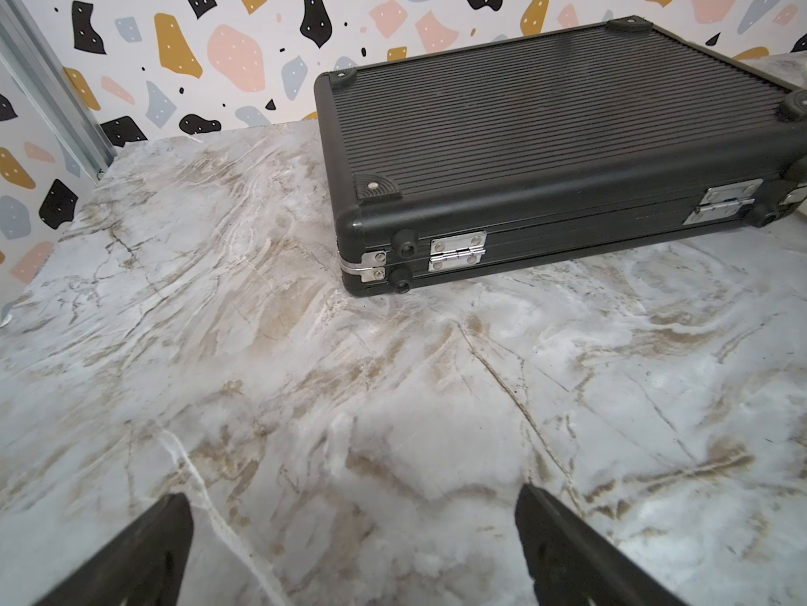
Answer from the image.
[request] The black case at column 590, row 140, left of the hand or right of it? Reply in plain English.
[reply] Right, that's it.
[request] Depth reading at the black case at column 590, row 140, in m? Reply in plain English.
[reply] The camera is 0.197 m from the black case at column 590, row 140.
[request] From the hand camera, give the black case at column 590, row 140's vertical offset from the gripper centerline. Use m. Reply in plain English.
[reply] 0.082 m up.
